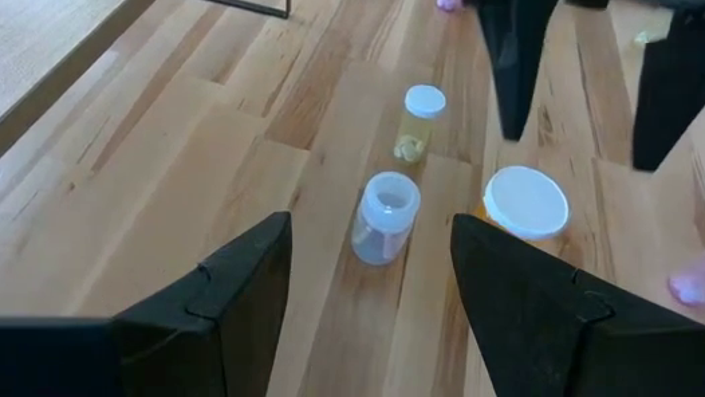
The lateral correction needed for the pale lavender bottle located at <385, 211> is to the right.
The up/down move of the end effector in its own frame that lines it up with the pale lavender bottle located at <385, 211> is 54 mm down.
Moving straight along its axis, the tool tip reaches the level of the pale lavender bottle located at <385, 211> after 120 mm.
